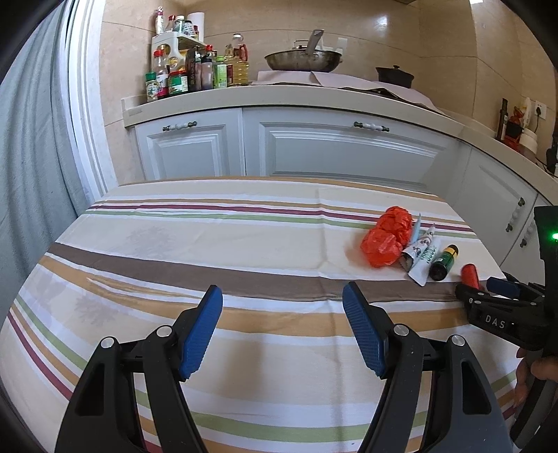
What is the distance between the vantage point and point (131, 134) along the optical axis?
1.787ft

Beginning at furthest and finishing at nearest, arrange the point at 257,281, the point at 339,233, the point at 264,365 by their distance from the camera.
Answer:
the point at 339,233 → the point at 257,281 → the point at 264,365

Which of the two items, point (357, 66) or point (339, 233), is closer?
point (339, 233)

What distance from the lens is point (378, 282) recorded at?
0.20 meters

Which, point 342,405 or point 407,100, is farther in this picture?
point 407,100

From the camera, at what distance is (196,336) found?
0.251 feet

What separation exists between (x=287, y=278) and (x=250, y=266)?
41 millimetres

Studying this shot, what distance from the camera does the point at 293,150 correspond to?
62.9 cm

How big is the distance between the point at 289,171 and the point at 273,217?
43.2 centimetres

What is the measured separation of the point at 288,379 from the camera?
0.13 metres

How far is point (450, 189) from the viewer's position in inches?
25.91

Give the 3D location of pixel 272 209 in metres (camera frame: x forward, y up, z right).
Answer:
(0.303, 0.035, -0.013)

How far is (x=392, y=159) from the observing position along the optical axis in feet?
2.06

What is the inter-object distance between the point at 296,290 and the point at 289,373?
0.08 m

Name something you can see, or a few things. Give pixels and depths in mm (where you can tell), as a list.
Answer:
- grey curtain [31, 157]
- green bottle [443, 261]: 187 mm
- wok [302, 61]: 582 mm
- red bag [387, 237]: 211 mm
- red bottle [469, 275]

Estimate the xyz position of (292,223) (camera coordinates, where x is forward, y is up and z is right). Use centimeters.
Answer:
(27.6, 1.3, 1.3)

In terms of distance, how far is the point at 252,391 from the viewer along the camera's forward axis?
0.12 metres

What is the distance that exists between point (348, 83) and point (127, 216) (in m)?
0.70
